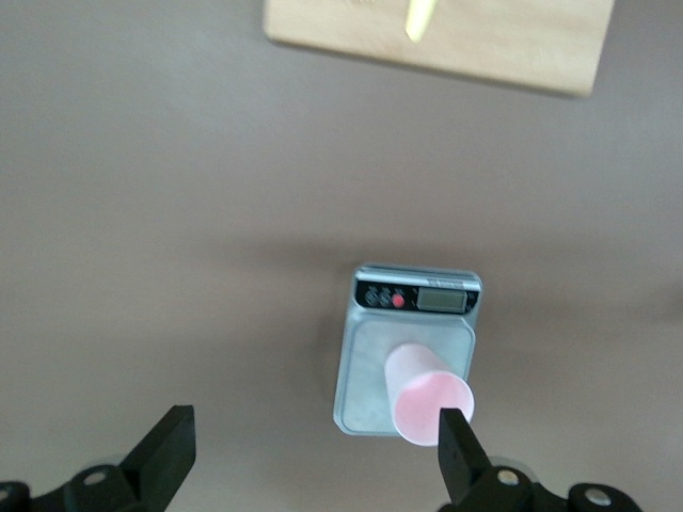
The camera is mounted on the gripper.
How far apart are the fingertips and the pink cup?
About 8.7 in from the pink cup.
What is the projected distance from the fingertips to the scale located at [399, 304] along the approach direction?
Roughly 11.4 in.
If the jaws kept going straight ahead, would they pass within 1.4 in of the scale? Reply YES or NO.
NO
